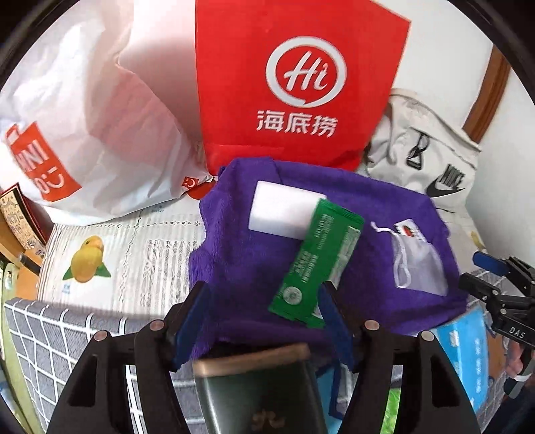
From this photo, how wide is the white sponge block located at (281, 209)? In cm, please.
Just about 6.3cm.
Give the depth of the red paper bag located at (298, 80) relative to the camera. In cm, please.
The camera is 16.9cm from the red paper bag located at (298, 80).
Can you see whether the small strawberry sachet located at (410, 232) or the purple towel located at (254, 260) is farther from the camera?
The farther one is the small strawberry sachet.
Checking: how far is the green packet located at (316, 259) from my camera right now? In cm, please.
Approximately 19.5cm.
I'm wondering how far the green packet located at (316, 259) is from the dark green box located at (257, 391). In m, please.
My estimate is 0.132m.
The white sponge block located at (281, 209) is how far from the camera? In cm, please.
Approximately 21.0cm.
